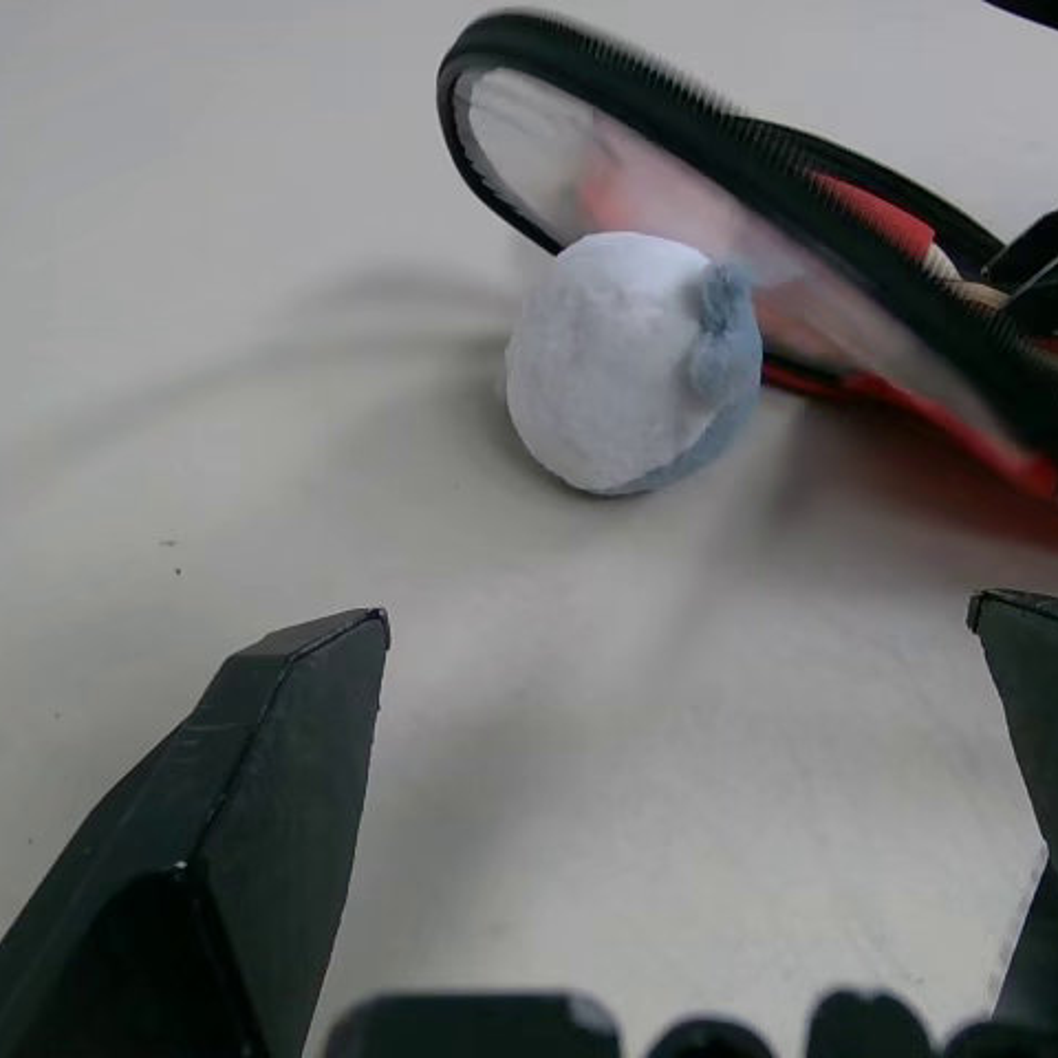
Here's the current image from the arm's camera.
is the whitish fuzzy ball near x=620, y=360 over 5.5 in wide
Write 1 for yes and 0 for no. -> 0
